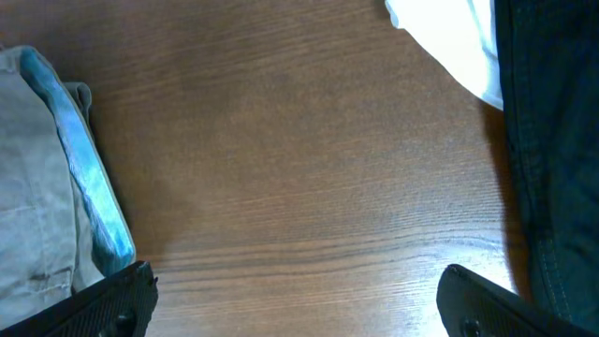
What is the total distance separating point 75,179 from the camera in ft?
0.833

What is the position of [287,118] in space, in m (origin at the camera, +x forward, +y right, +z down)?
(0.250, -0.007, -0.040)

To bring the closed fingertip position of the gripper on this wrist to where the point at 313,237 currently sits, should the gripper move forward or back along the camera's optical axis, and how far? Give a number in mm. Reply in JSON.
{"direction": "forward", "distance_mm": 161}

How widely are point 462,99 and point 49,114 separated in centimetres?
33.0

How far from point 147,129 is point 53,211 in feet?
0.344

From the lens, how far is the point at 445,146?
0.239 m

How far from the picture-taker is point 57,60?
26.8cm

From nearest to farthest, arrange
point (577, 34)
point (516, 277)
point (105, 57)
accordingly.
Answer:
1. point (577, 34)
2. point (516, 277)
3. point (105, 57)

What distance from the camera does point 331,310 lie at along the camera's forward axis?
0.849ft

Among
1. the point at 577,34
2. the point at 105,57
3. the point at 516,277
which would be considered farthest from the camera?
the point at 105,57

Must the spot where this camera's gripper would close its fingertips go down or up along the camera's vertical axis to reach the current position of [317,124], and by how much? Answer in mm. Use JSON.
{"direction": "up", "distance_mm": 69}

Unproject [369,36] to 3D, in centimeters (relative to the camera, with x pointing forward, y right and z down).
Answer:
(23.9, 5.7, -10.4)

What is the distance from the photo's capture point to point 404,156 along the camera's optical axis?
243mm

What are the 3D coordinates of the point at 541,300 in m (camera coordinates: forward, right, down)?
(0.233, 0.189, 0.103)

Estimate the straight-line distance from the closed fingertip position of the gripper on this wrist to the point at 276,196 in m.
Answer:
0.163

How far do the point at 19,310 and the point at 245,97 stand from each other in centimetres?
27.7

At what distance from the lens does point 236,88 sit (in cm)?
25.3

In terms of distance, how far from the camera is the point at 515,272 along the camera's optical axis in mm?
241

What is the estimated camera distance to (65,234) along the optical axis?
0.261m

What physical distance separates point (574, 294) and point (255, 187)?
0.843 ft

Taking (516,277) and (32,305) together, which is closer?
(516,277)

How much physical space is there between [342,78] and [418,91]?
6.1 cm

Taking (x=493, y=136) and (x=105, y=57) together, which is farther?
(x=105, y=57)

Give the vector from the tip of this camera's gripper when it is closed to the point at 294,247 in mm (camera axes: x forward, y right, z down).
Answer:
(163, -2, 33)

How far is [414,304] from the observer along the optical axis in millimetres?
251

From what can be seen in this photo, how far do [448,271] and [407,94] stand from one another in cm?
17.8

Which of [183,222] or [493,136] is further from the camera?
[183,222]
